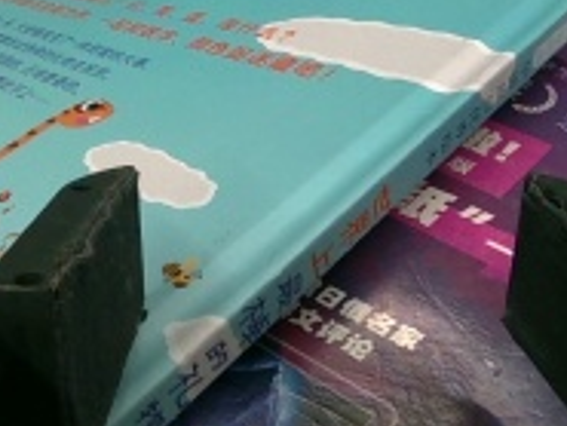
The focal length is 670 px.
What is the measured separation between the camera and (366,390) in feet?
0.39

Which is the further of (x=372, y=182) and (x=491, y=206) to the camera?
(x=491, y=206)

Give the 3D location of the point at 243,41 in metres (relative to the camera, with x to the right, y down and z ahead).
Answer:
(-0.011, -0.046, 0.176)

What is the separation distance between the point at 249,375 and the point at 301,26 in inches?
3.80

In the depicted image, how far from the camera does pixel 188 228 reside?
11.9 centimetres

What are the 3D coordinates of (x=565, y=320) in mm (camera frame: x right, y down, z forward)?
(36, 13, 85)

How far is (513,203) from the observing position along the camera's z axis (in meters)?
0.15

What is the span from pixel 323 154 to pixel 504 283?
0.143 feet

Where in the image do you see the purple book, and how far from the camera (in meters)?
[482, 335], 0.124 meters

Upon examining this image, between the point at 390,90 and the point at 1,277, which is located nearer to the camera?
the point at 1,277

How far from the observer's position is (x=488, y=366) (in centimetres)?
12.0

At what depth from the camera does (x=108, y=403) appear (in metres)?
0.08

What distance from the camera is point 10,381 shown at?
0.07 metres

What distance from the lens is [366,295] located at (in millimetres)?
131

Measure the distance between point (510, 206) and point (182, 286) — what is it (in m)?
0.08

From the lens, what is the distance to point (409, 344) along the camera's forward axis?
0.404 ft

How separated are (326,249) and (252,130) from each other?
0.04 meters
